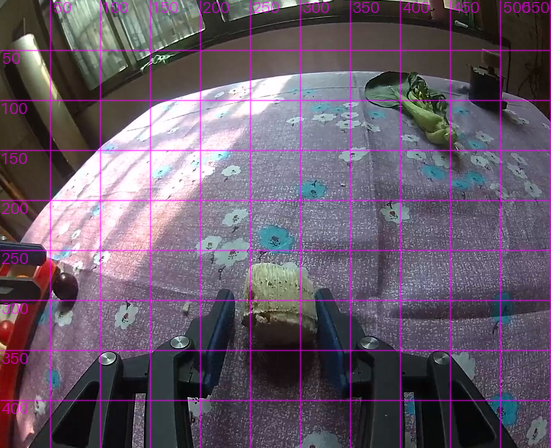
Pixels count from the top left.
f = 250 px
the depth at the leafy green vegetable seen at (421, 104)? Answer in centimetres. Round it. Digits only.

22

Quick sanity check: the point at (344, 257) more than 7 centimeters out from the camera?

Yes

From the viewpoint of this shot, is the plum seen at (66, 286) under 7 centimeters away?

No

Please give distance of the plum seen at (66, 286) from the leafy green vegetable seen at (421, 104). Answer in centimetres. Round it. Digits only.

41

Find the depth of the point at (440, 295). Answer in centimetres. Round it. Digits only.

11

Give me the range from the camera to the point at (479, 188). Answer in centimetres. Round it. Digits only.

15

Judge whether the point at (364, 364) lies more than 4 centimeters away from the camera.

Yes

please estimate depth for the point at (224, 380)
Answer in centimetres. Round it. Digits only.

11

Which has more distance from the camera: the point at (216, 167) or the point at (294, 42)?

point at (294, 42)

